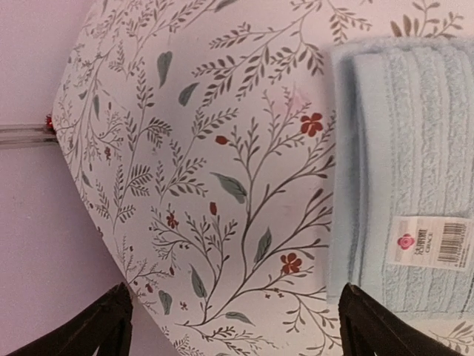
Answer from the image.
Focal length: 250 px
**Question:** In which lateral direction, left or right, does the towel at (405, 89) sit relative to the gripper?
**Answer:** Right.

**Question:** After a 2 in push forward along its pointing axis, is the end effector still shy of the towel at (405, 89)? Answer yes or no.
**Answer:** No.

**Question:** How far do you have to raise or lower the gripper, in its own frame, to point straight at the towel at (405, 89) in inches? A rough figure will do.
**Answer:** Up by 3 in.

